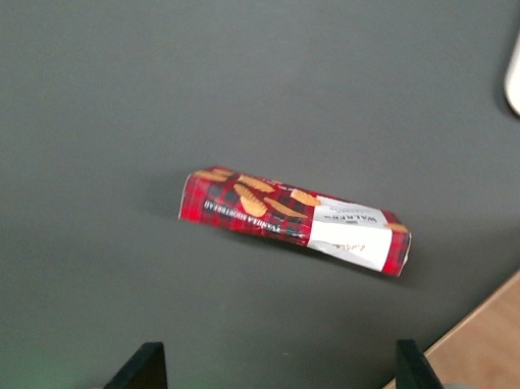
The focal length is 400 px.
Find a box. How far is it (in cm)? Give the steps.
Pixel: (293, 219)
Edge pixels: (183, 188), (409, 249)
Span in the image = sqrt((409 - 183)**2 + (249 - 188)**2) = 234 px
Real span ~ 21.0 cm
Depth = focal length * real span / span in the image = 400 * 21.0 / 234 = 35.9 cm
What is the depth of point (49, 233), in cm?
46.8
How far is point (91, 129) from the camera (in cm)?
44.4
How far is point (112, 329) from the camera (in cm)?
48.9
